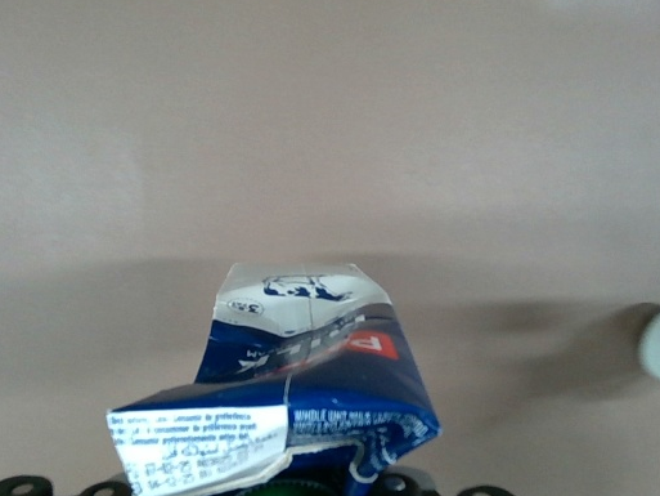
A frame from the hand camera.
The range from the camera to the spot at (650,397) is 50.3cm.
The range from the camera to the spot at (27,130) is 39.8cm.
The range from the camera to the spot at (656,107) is 47.5cm.
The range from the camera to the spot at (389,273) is 45.1cm.
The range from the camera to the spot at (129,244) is 41.6cm.
